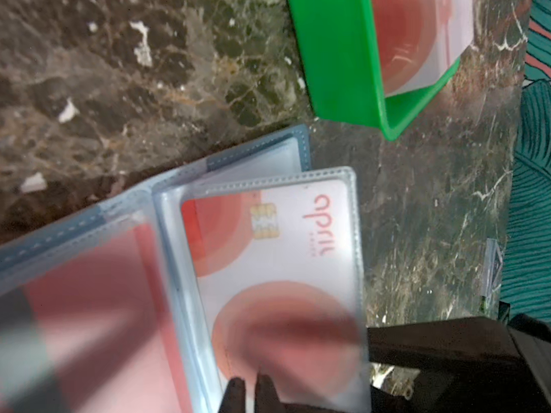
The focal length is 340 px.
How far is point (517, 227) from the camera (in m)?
0.570
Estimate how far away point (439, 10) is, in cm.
13.6
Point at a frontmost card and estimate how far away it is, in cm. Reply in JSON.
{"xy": [272, 234], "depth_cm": 10.6}
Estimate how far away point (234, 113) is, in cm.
13.3
